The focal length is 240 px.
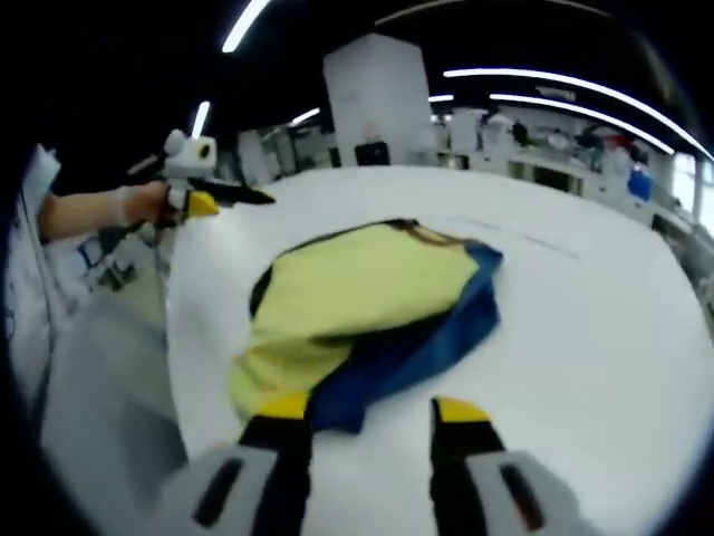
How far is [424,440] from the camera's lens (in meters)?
0.14

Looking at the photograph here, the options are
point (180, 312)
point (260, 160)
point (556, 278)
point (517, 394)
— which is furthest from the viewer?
point (260, 160)

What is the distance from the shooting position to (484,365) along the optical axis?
0.589 ft

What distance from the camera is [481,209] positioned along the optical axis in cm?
48.9

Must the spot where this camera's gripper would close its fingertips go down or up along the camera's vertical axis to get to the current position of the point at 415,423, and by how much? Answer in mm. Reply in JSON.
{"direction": "down", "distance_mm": 45}

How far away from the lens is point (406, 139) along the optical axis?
8.488 feet

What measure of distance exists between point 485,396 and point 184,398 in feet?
0.98

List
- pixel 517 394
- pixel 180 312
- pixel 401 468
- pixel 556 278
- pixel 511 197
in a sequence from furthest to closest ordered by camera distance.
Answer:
pixel 511 197 > pixel 180 312 > pixel 556 278 > pixel 517 394 > pixel 401 468

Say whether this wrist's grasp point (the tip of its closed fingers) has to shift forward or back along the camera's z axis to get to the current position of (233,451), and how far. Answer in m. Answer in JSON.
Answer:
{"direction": "back", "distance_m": 0.074}

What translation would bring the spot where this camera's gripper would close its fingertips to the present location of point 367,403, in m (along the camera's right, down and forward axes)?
(-0.011, 0.034, 0.039)

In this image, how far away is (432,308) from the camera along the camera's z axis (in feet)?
0.71

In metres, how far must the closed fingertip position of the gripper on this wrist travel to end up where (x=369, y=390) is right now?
0.05

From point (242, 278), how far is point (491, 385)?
39.9 cm

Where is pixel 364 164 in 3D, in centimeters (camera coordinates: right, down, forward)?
(-4.0, -149.2, 253.5)

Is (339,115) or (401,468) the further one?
(339,115)

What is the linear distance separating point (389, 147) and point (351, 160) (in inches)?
24.01

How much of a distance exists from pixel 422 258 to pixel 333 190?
26.07 inches

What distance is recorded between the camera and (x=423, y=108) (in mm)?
2506

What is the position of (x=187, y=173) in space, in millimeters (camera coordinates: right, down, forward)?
(-257, -165, 231)

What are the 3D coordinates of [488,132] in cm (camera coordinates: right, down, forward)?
(120.1, -156.4, 172.3)

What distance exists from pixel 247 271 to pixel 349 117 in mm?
3106

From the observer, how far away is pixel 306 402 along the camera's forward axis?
0.10m

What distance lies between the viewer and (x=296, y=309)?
0.24 m

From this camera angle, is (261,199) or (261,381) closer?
(261,381)

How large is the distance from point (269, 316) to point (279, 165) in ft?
19.06

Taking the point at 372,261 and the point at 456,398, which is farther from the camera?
the point at 372,261

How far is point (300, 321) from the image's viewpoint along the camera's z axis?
0.739ft
